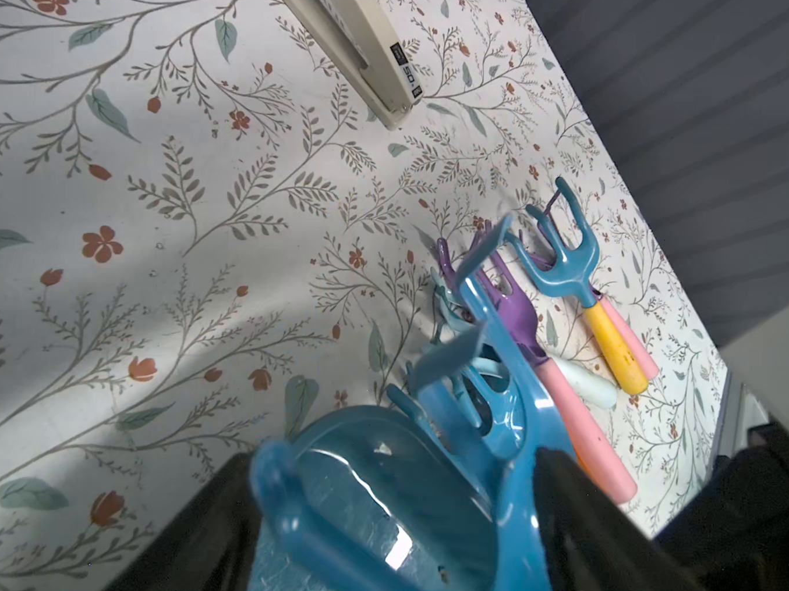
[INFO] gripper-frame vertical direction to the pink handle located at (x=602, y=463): Down.
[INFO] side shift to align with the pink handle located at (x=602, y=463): Right: 15.7 cm.
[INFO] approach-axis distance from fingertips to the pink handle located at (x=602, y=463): 13.2 cm.
